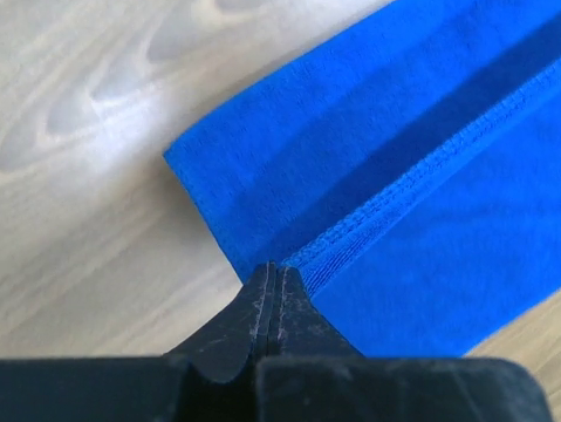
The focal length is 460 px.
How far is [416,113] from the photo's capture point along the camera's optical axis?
19.2 centimetres

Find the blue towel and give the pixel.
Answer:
[445, 170]

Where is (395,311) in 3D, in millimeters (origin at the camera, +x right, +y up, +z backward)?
(61, -53, -241)

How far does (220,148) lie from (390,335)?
0.14m

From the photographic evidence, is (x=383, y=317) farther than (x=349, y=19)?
Yes

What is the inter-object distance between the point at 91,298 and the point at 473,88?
0.19 m

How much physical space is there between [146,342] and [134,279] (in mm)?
34

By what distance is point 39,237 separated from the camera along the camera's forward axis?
0.20 m

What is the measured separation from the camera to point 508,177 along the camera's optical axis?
0.769ft

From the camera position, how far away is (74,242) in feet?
0.67

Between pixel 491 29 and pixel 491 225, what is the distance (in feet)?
0.32

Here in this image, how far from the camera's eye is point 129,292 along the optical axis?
8.46 inches

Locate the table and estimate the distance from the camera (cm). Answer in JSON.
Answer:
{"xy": [59, 111], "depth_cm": 19.1}

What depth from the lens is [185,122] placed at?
0.658 ft

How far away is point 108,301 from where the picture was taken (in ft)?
0.70

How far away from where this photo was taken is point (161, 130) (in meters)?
0.20

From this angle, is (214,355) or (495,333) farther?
(495,333)

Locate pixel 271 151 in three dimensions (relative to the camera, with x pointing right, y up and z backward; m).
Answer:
(-0.004, 0.025, -0.193)

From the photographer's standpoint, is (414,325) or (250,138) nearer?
(250,138)
